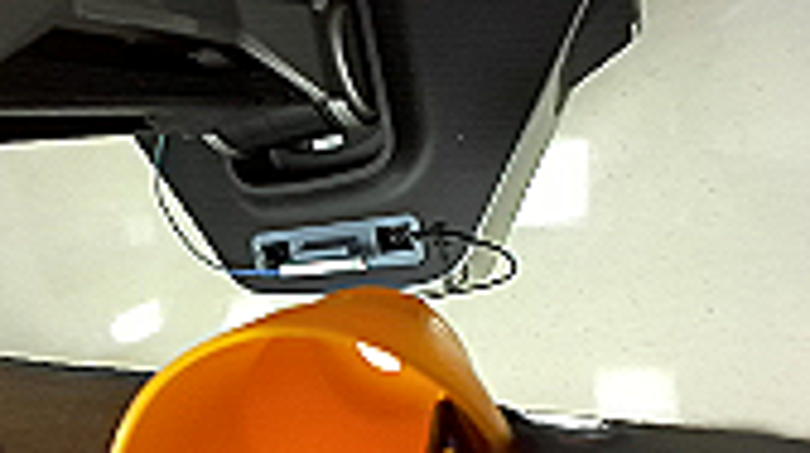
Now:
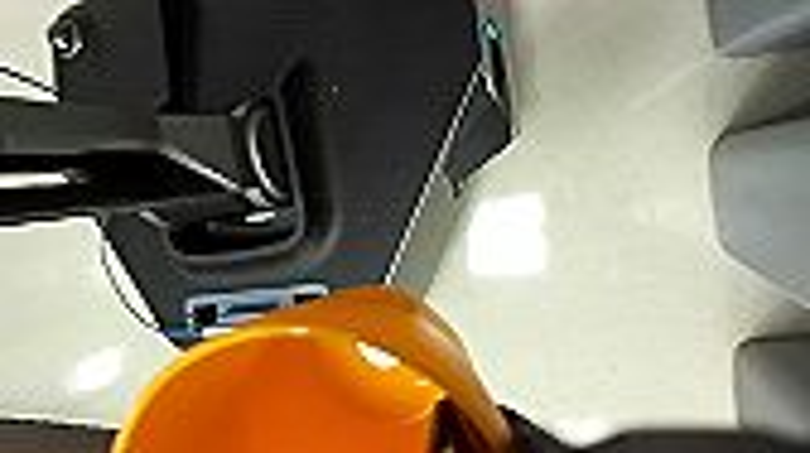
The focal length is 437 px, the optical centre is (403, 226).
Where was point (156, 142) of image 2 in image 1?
[236, 32]
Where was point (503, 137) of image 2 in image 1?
[624, 35]
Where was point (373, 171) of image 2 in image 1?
[474, 77]
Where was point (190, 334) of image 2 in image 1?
[261, 273]
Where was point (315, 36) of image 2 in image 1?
out of view
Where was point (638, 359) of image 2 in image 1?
[740, 299]
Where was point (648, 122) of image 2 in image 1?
[780, 22]
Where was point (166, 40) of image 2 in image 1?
out of view
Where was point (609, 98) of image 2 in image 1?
out of view
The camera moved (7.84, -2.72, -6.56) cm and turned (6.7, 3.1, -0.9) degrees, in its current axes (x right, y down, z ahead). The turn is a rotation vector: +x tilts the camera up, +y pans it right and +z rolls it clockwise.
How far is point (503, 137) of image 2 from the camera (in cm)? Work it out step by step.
Match in image 1: (624, 35)
Lens distortion: small
With the camera's turn undone = (624, 35) rotated by (-6.7, -3.1, 0.9) degrees = (589, 100)
Disparity in x = 589 - 503 = 86 px
Pixels from centre = 589 - 403 = 186 px
Depth = (focal length · move right - pixels from centre · move ahead) / disparity = (437 · 7.84 - 186 · (-6.56)) / 86 = (3426.08 - (-1220.16)) / 86 = 4646.24 / 86 = 54.0 cm
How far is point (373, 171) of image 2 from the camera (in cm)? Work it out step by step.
Match in image 1: (474, 77)
Lens distortion: small
With the camera's turn undone = (474, 77) rotated by (-6.7, -3.1, 0.9) degrees = (450, 134)
Disparity in x = 450 - 373 = 77 px
Pixels from centre = 450 - 403 = 47 px
Depth = (focal length · move right - pixels from centre · move ahead) / disparity = (437 · 7.84 - 47 · (-6.56)) / 77 = (3426.08 - (-308.32)) / 77 = 3734.4 / 77 = 48.5 cm
